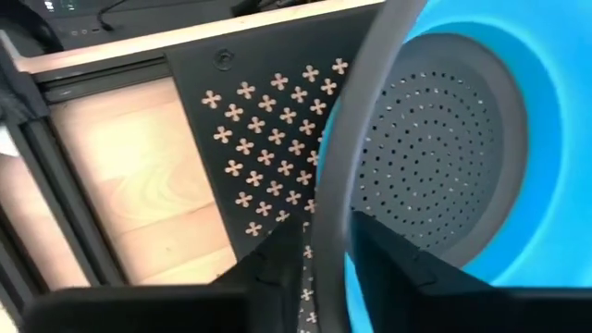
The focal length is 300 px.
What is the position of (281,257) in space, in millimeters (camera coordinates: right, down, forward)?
(-4, 21, 71)

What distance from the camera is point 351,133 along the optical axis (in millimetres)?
69

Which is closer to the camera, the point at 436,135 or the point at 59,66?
the point at 436,135

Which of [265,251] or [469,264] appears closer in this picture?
[265,251]

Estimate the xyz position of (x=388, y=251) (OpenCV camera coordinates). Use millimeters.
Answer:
(22, 20, 73)

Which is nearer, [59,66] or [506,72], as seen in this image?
[506,72]

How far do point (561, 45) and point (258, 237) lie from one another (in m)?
0.168

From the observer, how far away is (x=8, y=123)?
0.196 m

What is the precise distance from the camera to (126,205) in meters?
0.249

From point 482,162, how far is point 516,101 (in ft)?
0.123

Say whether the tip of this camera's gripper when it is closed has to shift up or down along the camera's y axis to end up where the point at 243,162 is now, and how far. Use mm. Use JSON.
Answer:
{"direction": "up", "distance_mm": 22}

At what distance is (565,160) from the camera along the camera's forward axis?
0.160m

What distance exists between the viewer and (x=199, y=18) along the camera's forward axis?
23.2cm

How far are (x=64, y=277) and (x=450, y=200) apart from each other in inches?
11.36

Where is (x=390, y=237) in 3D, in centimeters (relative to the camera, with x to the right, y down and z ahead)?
(2.5, 1.8, 8.2)

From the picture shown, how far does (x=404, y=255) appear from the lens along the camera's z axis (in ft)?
0.232

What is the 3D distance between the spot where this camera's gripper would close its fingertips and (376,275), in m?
0.033

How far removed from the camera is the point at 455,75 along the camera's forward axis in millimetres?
152

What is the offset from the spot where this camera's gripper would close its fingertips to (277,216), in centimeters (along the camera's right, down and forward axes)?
(-2.1, 0.4, 3.9)

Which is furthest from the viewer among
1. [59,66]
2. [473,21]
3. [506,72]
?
[59,66]

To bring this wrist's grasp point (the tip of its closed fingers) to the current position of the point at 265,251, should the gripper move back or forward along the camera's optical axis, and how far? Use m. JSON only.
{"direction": "back", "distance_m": 0.035}

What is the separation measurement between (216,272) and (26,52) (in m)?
0.225

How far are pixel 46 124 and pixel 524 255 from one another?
31.9 centimetres

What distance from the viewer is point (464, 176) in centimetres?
17.0

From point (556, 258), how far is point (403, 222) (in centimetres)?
8.2

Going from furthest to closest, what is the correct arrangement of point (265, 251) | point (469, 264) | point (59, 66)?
point (59, 66) → point (469, 264) → point (265, 251)

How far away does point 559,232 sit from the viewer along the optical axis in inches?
6.36
